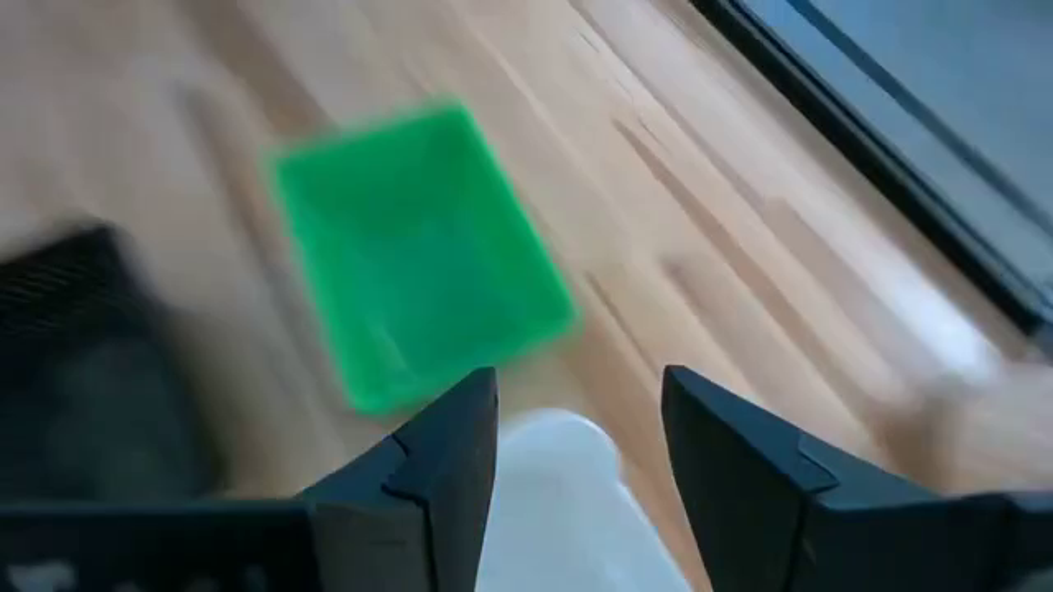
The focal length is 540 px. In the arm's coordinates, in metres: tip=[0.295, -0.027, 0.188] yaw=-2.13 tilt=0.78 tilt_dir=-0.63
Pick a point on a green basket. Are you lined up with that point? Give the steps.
Green basket: at (440, 290)
Where the gripper would land, going straight down: (528, 479)
Error right in the image ≈ -0.056 m
Error up in the image ≈ 0.111 m
Image right, in the arm's axes = (cos(yaw), sin(yaw)) = (cos(-2.13), sin(-2.13)) = (-0.531, -0.848)
Image up, in the arm's axes = (-sin(yaw), cos(yaw)) = (0.848, -0.531)
Move = error right × image right + error up × image up = -0.056 × (-0.531, -0.848) + 0.111 × (0.848, -0.531) = (0.124, -0.011) m
Goal = tip + move = (0.295, -0.027) + (0.124, -0.011) = (0.419, -0.038) m
Length of the move = √(0.124² + (-0.011)²) = 0.124 m
Lined up (within 0.02 m)? 0.124 ≥ 0.02, so no
